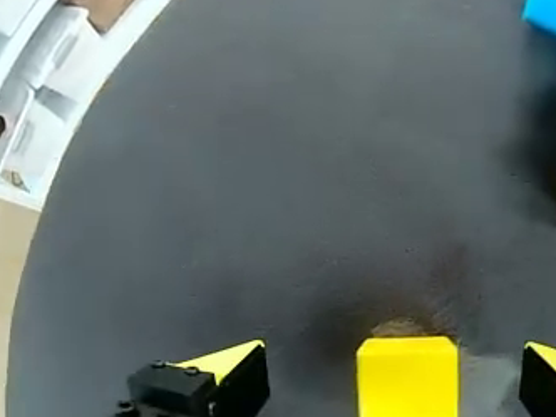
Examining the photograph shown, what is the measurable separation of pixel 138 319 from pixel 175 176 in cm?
7.0

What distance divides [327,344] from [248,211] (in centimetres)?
6.3

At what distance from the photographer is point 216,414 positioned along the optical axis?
0.077 metres

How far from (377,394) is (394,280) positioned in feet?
0.152

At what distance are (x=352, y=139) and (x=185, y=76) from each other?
10.6 cm

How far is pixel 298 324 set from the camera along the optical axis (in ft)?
0.434

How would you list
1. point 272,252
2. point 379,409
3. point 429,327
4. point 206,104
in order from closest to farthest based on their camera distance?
1. point 379,409
2. point 429,327
3. point 272,252
4. point 206,104

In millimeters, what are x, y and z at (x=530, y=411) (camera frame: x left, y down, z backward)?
(-72, 64, -74)

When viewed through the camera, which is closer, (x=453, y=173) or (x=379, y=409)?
(x=379, y=409)

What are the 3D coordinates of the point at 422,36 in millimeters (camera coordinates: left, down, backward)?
(-64, -85, -145)

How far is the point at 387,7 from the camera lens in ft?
0.512

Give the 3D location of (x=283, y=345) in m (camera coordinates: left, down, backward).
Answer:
(0.000, 0.053, -0.132)

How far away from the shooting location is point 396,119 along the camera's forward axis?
139mm

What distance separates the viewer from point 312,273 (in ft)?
0.443

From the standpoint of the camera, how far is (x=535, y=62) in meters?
0.123

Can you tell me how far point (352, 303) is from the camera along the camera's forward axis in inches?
5.00

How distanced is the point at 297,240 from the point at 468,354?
0.261 ft

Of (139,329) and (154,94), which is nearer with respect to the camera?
(139,329)

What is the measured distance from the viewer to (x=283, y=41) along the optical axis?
169 mm

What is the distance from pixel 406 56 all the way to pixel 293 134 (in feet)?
0.209

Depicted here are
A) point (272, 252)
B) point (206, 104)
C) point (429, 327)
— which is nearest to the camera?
point (429, 327)

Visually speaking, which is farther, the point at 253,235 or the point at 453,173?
the point at 253,235

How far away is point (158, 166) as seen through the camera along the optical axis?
0.573 ft
